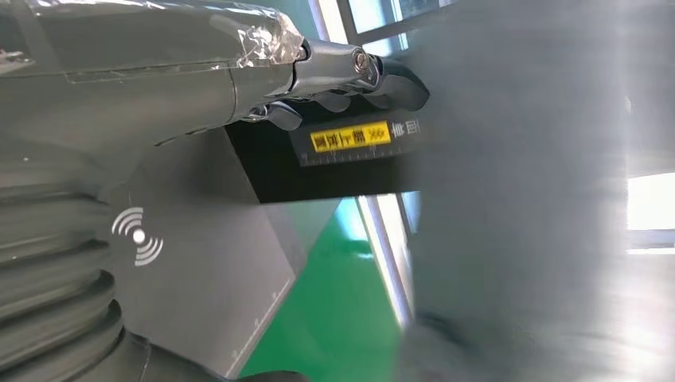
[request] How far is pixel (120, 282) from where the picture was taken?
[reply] 301 millimeters
